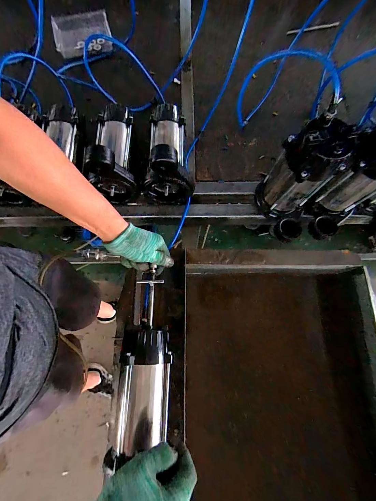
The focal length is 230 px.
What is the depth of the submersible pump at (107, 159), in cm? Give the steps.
Opposite edges: (110, 104), (116, 203)
True span ≈ 23.0 cm
Span in pixels = √((116 - 110)² + (203 - 104)²) = 99 px
Distance = focal length × true span / span in pixels = 230 × 23.0 / 99 = 53.4 cm
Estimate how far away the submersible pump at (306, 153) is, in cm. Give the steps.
Opposite edges: (261, 211), (353, 125)
True span ≈ 26.6 cm
Span in pixels = √((353 - 261)² + (211 - 125)²) = 126 px
Distance = focal length × true span / span in pixels = 230 × 26.6 / 126 = 48.6 cm
